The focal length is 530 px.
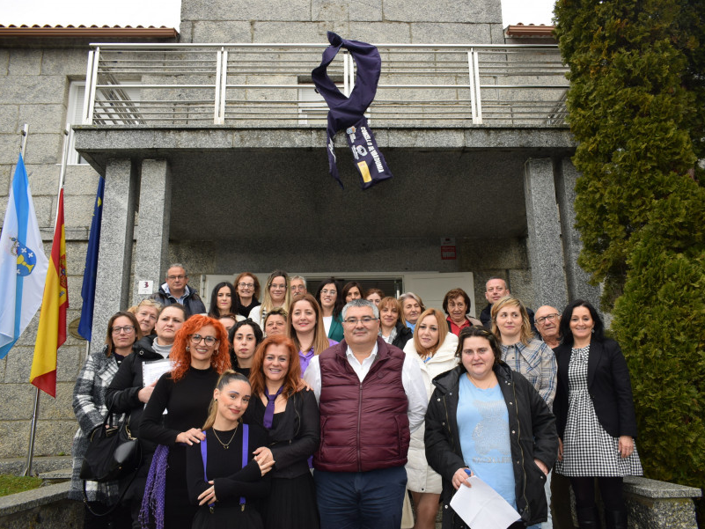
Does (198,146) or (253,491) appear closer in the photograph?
(253,491)

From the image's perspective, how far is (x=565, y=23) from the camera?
5886mm

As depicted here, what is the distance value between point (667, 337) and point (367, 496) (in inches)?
108

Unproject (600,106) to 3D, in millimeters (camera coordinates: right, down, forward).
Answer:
(2528, -1604, 5355)

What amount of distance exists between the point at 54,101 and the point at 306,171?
16.9ft

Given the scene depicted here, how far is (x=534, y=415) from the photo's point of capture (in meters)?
3.08

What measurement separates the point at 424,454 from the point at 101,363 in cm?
237

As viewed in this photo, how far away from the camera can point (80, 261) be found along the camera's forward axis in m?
8.55

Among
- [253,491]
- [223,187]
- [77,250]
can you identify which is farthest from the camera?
[77,250]

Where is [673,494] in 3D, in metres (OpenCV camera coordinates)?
(2.12, 1.52, 3.46)

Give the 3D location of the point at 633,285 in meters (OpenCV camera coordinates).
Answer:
(2.40, 0.18, 4.48)

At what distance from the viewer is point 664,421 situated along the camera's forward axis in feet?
13.1

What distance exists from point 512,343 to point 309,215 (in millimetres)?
4830

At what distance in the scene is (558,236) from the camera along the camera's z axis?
6.10 m

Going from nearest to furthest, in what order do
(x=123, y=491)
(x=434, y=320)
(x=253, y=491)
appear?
(x=253, y=491) → (x=123, y=491) → (x=434, y=320)

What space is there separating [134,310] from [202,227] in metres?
4.02

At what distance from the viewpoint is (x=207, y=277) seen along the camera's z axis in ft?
29.4

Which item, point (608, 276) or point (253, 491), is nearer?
point (253, 491)

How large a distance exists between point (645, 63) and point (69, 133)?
8.39 m

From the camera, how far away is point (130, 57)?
922cm

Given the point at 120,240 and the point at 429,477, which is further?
the point at 120,240

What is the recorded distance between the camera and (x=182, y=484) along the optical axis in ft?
9.91

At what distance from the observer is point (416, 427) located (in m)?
3.39
